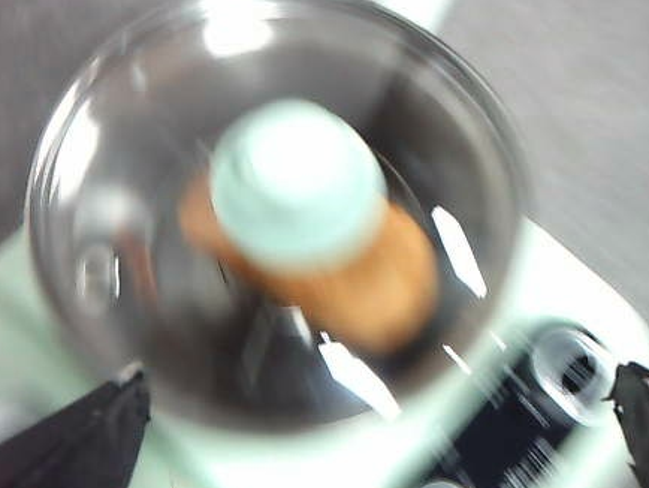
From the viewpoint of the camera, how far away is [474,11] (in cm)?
40.5

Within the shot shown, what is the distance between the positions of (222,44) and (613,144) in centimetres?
25.5

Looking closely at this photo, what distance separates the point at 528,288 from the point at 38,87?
276mm

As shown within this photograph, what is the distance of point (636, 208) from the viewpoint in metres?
0.38

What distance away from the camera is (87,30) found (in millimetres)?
387

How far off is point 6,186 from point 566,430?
0.971ft

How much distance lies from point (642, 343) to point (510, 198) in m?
0.13

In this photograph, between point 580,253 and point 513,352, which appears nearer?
point 513,352

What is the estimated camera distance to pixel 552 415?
0.29 m

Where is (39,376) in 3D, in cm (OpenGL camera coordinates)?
(-10.2, -4.8, -25.8)

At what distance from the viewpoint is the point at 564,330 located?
0.969 ft

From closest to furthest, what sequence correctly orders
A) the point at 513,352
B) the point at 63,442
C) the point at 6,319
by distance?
1. the point at 63,442
2. the point at 6,319
3. the point at 513,352

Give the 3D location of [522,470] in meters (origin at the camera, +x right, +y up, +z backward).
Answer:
(0.083, -0.095, -0.282)

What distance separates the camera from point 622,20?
410 millimetres

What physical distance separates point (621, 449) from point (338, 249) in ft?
0.59

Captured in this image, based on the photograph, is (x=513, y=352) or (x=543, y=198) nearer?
(x=513, y=352)

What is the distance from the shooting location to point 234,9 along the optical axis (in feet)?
0.76

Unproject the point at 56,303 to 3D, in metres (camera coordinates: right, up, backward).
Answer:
(-0.078, -0.017, -0.209)

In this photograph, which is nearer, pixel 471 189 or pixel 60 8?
pixel 471 189

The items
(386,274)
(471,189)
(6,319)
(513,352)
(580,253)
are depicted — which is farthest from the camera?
(580,253)

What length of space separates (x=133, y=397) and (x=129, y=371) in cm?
9.0

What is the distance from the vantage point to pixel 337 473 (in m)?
0.28

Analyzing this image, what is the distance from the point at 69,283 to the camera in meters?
0.21
